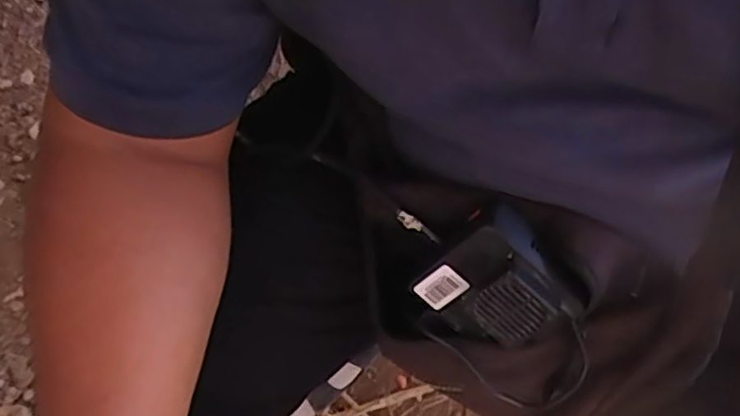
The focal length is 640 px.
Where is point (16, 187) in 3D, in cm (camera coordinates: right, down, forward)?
(-47.8, -2.7, 86.5)

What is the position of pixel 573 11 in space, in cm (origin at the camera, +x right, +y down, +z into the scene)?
(8.3, -8.0, 26.2)

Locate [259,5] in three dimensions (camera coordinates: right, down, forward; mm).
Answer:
(-56, -103, 325)

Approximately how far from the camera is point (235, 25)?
1.059 feet

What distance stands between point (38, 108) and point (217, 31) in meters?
0.695

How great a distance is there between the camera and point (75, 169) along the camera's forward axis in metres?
0.339

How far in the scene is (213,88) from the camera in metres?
0.340

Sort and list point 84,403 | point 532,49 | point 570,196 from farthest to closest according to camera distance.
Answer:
point 570,196 > point 84,403 > point 532,49

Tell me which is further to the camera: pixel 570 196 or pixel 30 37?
pixel 30 37

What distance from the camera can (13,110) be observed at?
0.895m

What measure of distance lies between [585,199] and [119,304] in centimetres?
25.5

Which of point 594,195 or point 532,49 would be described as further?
point 594,195

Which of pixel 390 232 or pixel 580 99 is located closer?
pixel 580 99

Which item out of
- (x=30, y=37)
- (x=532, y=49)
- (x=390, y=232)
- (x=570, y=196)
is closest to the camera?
(x=532, y=49)

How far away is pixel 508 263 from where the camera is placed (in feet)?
1.156

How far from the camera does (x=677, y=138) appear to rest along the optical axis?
30.2 centimetres

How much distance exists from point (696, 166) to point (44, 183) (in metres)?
0.338

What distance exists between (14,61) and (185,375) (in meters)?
0.763

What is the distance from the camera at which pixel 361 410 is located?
2.544 ft

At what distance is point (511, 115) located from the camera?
33.4 cm

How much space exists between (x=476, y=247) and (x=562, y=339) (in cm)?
8.0

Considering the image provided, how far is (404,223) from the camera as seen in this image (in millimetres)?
385

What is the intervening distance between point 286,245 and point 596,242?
0.629ft
